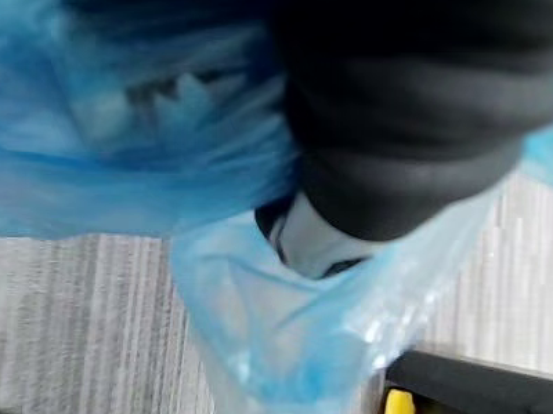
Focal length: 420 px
[INFO] the spot at [400, 235] camera depth: 68 millimetres
[INFO] the blue bag seen at [64, 122] depth from viewpoint: 79 millimetres
